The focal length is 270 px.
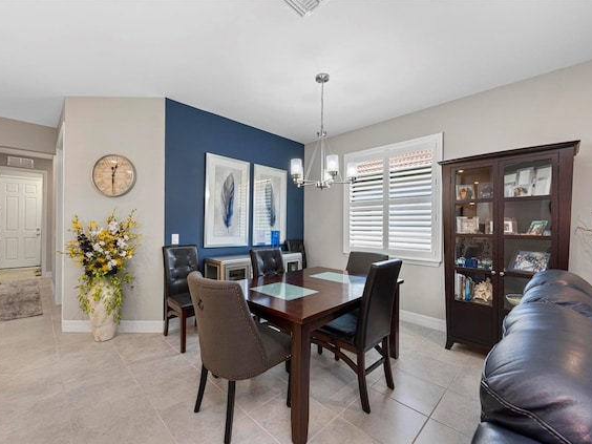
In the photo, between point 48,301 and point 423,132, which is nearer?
point 423,132

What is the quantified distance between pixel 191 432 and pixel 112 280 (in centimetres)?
196

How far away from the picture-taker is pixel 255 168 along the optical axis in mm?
4104

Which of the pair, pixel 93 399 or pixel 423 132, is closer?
pixel 93 399

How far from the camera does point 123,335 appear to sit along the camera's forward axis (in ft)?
9.80

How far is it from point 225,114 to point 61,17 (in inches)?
73.8

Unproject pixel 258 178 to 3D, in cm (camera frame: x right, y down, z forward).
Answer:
(-58, -67, 416)

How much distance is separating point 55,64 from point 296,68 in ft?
7.40

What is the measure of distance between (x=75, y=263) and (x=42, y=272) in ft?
13.7

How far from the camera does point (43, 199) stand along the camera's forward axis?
577cm

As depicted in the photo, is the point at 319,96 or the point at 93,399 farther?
the point at 319,96

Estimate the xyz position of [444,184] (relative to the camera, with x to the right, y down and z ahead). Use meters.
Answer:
(1.53, -0.39, 2.86)

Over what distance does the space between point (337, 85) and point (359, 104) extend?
549 millimetres

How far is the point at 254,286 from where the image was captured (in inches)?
89.3

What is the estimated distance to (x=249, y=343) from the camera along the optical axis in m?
1.55

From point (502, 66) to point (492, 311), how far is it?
89.2 inches

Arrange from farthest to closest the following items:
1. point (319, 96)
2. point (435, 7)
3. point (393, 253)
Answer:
1. point (393, 253)
2. point (319, 96)
3. point (435, 7)

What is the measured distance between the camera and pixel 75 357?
8.13 ft

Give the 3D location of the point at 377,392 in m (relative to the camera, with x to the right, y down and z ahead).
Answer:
(0.62, 1.30, 2.09)

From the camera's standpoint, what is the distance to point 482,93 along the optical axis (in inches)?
119

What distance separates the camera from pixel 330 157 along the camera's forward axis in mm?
2479

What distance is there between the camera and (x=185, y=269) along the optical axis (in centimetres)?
317

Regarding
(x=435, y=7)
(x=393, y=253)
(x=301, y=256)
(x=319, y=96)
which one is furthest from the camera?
(x=301, y=256)
